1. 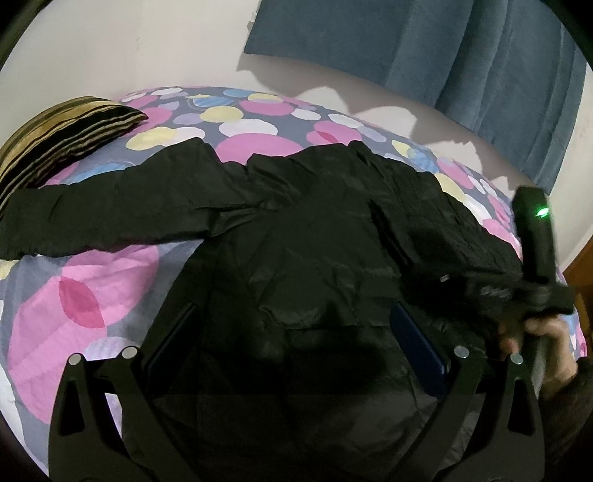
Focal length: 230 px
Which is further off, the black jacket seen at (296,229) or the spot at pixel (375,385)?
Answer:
black jacket seen at (296,229)
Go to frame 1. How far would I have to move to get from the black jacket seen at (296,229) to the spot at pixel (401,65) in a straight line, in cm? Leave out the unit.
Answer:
63.8
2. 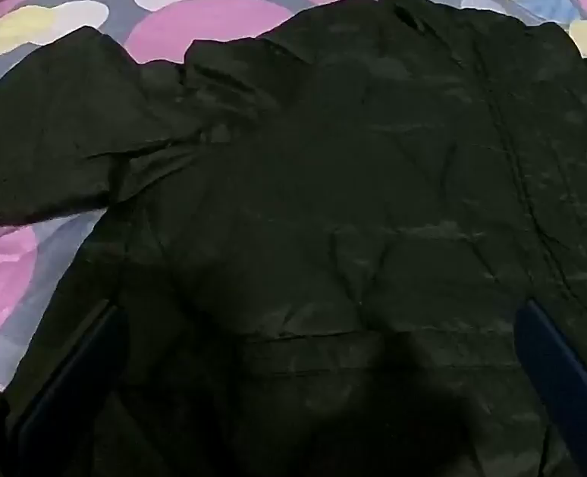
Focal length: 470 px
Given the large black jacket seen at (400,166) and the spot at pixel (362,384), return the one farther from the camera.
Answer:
large black jacket seen at (400,166)
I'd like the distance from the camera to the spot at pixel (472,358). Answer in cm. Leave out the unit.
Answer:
17.1
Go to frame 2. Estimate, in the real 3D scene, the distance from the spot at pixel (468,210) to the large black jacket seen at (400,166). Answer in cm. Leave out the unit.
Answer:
4.7
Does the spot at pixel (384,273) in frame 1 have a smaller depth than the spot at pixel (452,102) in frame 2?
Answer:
Yes
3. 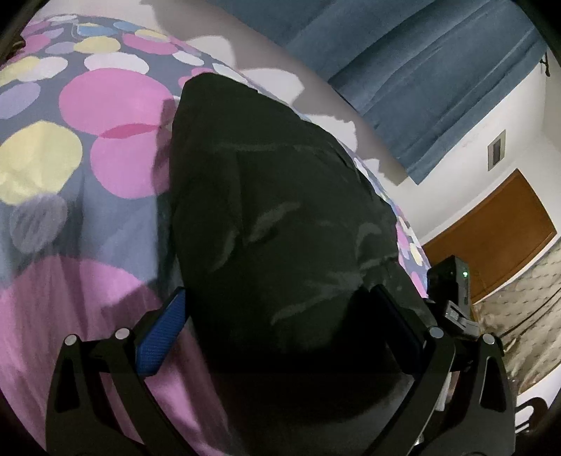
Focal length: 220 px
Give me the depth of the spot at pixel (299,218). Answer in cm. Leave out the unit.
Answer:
11.7
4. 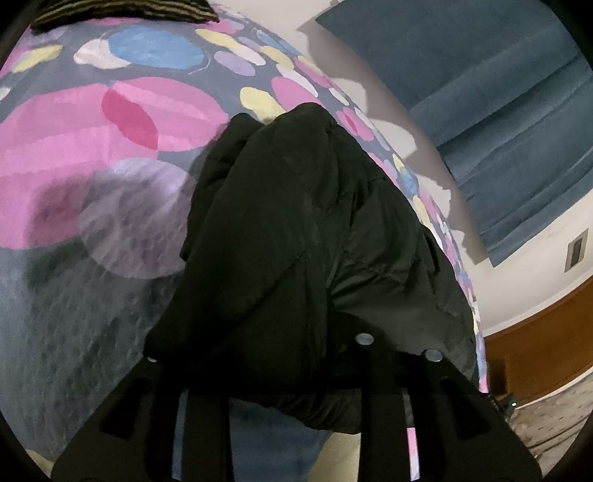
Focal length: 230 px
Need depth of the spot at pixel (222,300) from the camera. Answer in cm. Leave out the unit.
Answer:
7.8
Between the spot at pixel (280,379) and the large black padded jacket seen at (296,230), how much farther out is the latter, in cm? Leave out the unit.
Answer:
4.1
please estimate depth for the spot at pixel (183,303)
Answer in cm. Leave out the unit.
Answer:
7.2
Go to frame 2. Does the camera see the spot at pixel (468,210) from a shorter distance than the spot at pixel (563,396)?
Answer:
No
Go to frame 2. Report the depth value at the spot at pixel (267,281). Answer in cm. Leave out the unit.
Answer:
19.9
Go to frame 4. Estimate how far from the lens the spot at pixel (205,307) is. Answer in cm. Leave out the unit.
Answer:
7.3
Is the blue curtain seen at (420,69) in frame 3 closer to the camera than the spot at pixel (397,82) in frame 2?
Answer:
No
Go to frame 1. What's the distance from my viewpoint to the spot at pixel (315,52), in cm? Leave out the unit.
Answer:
49.8
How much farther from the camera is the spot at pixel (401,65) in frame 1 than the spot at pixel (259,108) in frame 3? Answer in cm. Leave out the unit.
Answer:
29.9
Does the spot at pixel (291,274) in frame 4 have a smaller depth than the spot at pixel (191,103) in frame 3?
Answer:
Yes
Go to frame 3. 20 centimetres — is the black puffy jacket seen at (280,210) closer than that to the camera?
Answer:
Yes
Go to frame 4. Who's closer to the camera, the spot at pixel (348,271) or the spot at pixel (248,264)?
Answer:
spot at pixel (248,264)
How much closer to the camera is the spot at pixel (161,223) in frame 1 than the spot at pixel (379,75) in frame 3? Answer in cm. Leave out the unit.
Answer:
33.4
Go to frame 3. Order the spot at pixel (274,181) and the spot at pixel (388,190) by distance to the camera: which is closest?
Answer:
spot at pixel (274,181)
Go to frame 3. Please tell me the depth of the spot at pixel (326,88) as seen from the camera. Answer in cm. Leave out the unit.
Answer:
65.8
